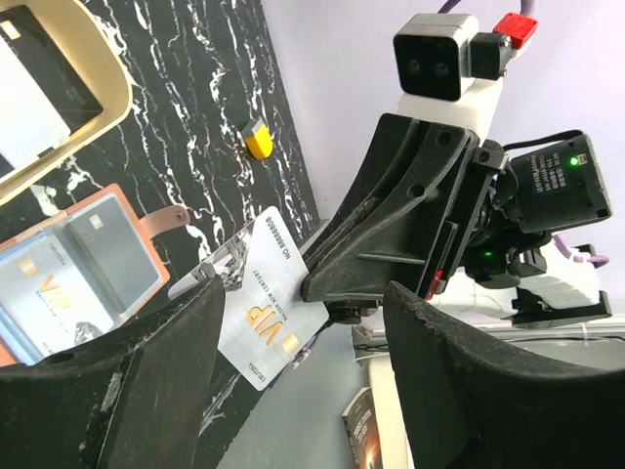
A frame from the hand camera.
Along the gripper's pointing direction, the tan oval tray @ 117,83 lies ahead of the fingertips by 9 in.
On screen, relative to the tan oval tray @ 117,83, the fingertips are lower.
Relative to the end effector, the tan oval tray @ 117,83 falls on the left.
